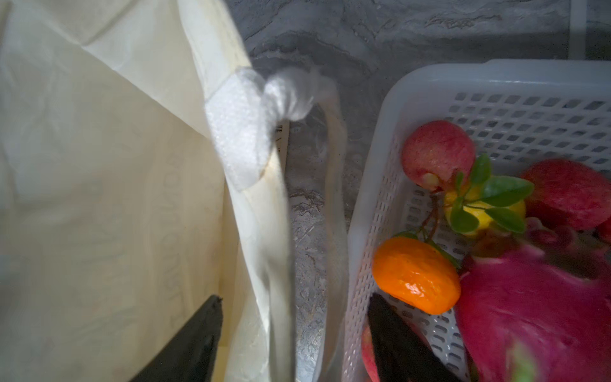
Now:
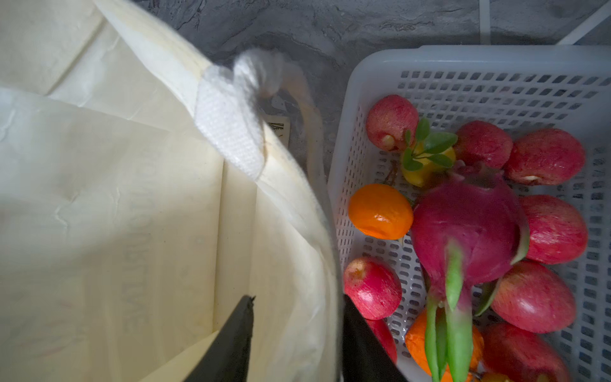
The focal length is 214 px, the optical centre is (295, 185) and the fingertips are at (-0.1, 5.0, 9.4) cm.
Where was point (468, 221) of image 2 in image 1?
[550, 324]
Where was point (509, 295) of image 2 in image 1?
out of view
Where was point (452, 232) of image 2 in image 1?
[521, 333]
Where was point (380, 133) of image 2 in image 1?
[420, 170]
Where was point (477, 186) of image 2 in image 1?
[566, 272]
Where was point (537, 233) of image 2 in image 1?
out of view
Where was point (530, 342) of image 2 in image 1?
out of view
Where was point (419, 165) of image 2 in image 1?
[474, 221]
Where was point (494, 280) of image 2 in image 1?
out of view
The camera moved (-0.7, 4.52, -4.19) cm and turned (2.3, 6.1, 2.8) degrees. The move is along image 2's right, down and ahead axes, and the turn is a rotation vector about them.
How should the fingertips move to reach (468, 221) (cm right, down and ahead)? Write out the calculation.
Match in image 1: (550, 324)
Lens distortion: small
Without the rotation = (550, 324) rotated by (-2.3, -6.1, -2.8) degrees = (512, 309)
Shift in y = 309 - 221 = 88 px
Pixels from centre = 309 - 185 = 124 px
Depth = (focal length · move down - pixels from centre · move ahead) / shift = (214 · 4.52 - 124 · (-4.19)) / 88 = (967.28 - (-519.56)) / 88 = 1486.84 / 88 = 16.9 cm
Right of the camera = (x - centre x) · depth / focal length = (468 - 295) · 16.9 / 214 = 13.7 cm
Down from the camera = (y - centre y) · depth / focal length = (221 - 185) · 16.9 / 214 = 2.8 cm
Offset = (right, down, depth) - fingertips = (13.7, 2.8, 16.9) - (-0.1, 5.0, 9.4) = (13.8, -2.2, 7.5) cm
Between the fingers? no
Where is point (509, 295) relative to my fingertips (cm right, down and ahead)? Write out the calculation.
Match in image 1: out of view, so can't triangulate
Estimated depth ≈ 19.8 cm
Right of the camera ≈ 19.9 cm
Down from the camera ≈ 9.5 cm
Offset = (right, down, depth) - fingertips = (19.9, 9.5, 19.8) - (-0.1, 5.0, 9.4) = (20.0, 4.5, 10.4) cm
Between the fingers? no
